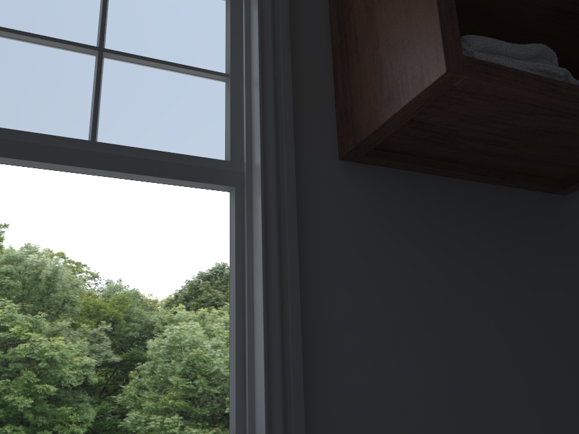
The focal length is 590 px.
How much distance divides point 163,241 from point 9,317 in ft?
11.9

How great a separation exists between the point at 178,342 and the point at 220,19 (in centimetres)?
1088

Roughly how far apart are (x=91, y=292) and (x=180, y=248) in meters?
2.21

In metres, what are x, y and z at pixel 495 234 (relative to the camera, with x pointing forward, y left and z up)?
(1.34, -0.47, -0.04)

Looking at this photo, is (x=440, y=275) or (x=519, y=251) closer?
(x=440, y=275)

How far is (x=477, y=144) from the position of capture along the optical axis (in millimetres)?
1222

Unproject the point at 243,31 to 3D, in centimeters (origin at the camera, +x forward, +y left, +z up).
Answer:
(127, 10, 40)

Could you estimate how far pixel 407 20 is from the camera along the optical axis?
3.41 ft

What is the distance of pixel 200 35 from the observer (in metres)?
3.19

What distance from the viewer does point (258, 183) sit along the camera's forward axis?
44.0 inches

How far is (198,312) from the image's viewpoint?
13.6 meters

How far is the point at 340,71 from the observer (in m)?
1.26

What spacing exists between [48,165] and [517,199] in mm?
1035

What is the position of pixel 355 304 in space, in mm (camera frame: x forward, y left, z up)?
(1137, -127, -169)

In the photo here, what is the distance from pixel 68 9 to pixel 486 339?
266cm

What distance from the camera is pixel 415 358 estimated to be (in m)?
1.15

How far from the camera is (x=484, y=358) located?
4.00 feet

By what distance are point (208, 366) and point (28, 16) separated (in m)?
11.0

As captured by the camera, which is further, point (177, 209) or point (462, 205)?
point (177, 209)

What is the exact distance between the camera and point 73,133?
279 centimetres

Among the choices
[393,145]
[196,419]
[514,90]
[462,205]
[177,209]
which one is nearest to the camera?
[514,90]

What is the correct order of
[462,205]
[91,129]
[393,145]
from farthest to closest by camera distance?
[462,205] → [393,145] → [91,129]

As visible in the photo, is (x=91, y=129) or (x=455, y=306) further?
(x=455, y=306)
